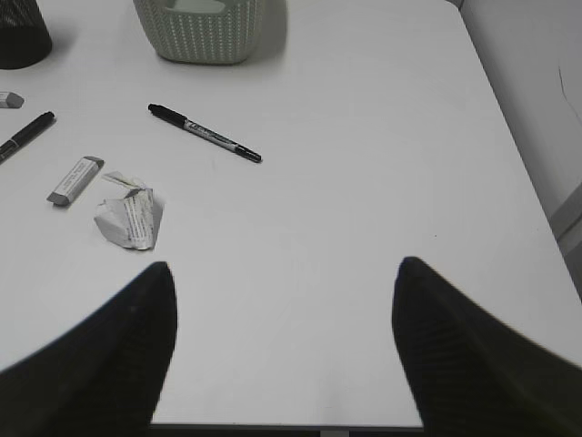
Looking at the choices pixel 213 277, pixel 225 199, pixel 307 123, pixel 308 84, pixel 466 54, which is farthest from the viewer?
pixel 466 54

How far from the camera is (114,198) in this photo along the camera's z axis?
1.276 feet

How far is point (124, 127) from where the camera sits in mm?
466

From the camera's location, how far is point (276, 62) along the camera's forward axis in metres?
0.549

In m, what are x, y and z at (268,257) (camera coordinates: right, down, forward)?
(-0.020, 0.048, 0.383)

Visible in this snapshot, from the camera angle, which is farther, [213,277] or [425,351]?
[213,277]

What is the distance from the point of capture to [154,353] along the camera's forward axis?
4.03 inches

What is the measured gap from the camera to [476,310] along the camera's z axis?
9.1cm

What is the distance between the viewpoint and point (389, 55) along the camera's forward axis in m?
0.572

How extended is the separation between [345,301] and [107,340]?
0.972ft

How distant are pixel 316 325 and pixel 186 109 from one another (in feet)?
0.906

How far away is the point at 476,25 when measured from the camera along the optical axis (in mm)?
641

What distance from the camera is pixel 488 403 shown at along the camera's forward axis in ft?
0.237

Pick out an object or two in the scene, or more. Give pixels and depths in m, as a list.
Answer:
- eraser [74,178]: 0.409 m
- pen [205,133]: 0.460 m
- waste paper [131,219]: 0.380 m

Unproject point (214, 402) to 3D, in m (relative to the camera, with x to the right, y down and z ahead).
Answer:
(-0.054, 0.140, 0.312)

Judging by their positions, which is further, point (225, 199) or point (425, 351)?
point (225, 199)

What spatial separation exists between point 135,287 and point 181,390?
9.68 inches

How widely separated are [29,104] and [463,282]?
0.468 metres
